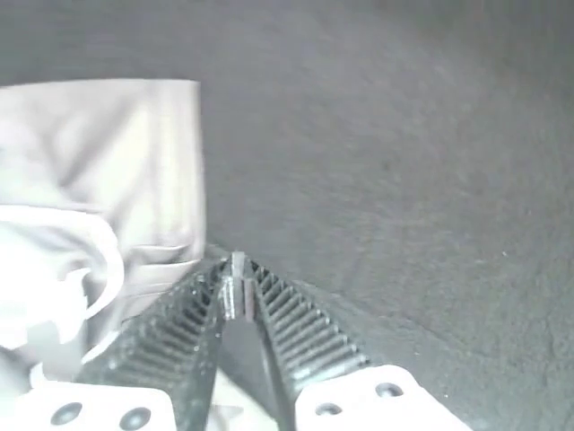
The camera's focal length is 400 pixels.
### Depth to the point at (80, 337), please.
Its depth is about 23.6 centimetres.

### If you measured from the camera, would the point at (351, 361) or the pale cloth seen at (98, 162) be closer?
the point at (351, 361)

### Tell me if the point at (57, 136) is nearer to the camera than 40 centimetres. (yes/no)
yes

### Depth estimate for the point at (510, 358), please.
The camera is 23.1 centimetres from the point at (510, 358).

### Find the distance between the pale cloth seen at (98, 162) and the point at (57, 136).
2.6 centimetres

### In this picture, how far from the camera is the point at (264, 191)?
About 24.6 centimetres.

